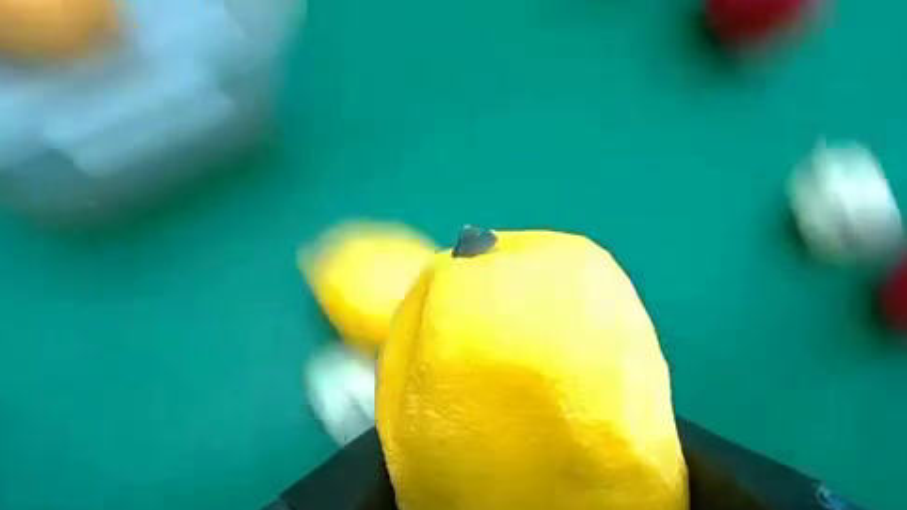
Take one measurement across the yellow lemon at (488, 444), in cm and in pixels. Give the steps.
Real span: about 3.9 cm
Endpoints: (387, 463), (671, 412)
Span in the image = sqrt((671 - 387)^2 + (463 - 412)^2) = 289 px
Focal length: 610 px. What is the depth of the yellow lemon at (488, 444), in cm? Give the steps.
Depth = focal length * real span / span in the image = 610 * 3.9 / 289 = 8.2 cm
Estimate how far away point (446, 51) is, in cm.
31.2
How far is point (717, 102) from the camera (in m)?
0.34
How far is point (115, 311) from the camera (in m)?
0.26
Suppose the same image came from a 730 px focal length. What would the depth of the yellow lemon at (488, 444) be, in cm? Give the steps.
Depth = focal length * real span / span in the image = 730 * 3.9 / 289 = 9.9 cm
